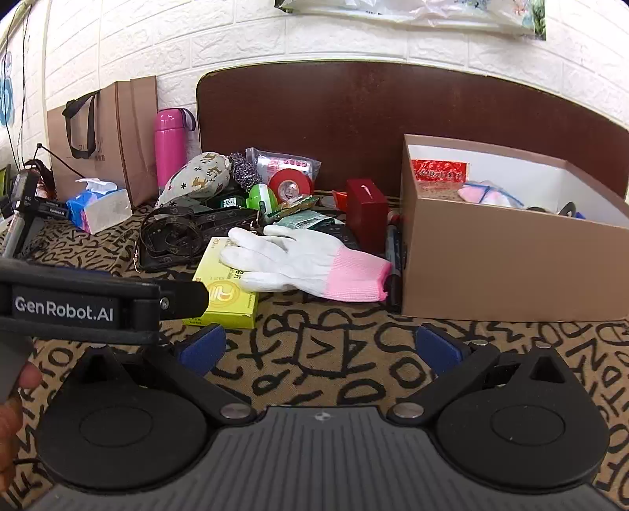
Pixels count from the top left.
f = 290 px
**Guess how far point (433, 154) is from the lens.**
Looks like 414 millimetres.

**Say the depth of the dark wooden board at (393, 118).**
About 414 millimetres from the camera.

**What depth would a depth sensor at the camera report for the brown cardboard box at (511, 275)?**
213 millimetres, roughly.

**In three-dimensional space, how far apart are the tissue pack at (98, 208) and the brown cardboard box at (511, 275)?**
I get 601 millimetres.

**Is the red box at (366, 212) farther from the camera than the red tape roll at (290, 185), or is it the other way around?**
I think the red tape roll.

